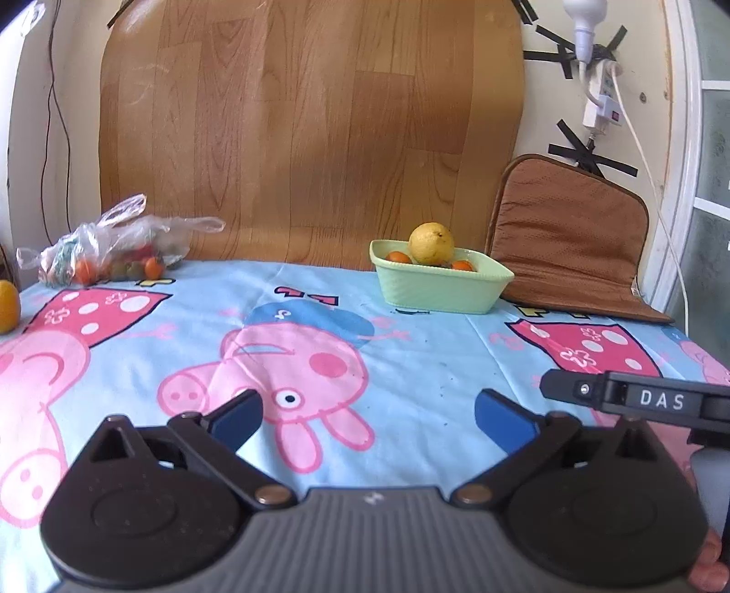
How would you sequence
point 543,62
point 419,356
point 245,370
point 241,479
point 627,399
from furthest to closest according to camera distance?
point 543,62, point 419,356, point 245,370, point 627,399, point 241,479

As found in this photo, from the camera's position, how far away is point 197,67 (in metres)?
0.398

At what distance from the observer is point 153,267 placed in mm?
399

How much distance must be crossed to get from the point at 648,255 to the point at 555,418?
0.761 meters

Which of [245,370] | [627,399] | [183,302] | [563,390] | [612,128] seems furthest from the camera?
[612,128]

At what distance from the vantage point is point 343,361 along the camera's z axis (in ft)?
0.915

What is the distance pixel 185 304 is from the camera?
343mm

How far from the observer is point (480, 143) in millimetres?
478

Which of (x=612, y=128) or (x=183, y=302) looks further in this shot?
(x=612, y=128)

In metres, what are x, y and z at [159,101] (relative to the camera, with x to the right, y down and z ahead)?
(-0.373, -0.370, 0.417)

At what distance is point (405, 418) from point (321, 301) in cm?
20.2

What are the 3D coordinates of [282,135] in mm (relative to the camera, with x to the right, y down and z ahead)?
(-143, -279, 467)

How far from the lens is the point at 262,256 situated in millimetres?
532

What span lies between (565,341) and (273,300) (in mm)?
340

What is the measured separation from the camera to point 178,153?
469 millimetres

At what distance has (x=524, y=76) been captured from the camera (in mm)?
412

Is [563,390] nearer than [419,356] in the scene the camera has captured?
Yes

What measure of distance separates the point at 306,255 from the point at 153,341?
316 mm

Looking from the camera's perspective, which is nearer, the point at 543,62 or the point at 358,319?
the point at 358,319

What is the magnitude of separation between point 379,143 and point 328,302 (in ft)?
0.883

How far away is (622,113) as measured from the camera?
392mm

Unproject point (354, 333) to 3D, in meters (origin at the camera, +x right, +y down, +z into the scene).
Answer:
(-0.019, 0.018, 0.325)

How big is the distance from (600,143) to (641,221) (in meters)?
0.195
